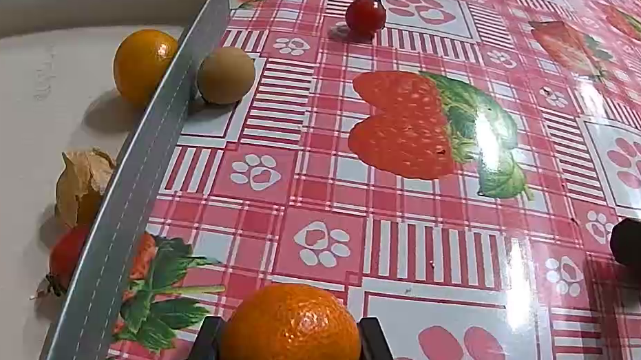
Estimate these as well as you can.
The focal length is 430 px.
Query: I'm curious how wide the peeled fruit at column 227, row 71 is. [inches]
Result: 1.0
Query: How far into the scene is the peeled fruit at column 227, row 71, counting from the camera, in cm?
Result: 17.4
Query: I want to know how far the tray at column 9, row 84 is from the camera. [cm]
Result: 19.8
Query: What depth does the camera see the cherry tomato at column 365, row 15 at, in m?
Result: 0.218
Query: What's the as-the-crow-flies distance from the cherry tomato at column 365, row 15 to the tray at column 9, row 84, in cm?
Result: 20.9
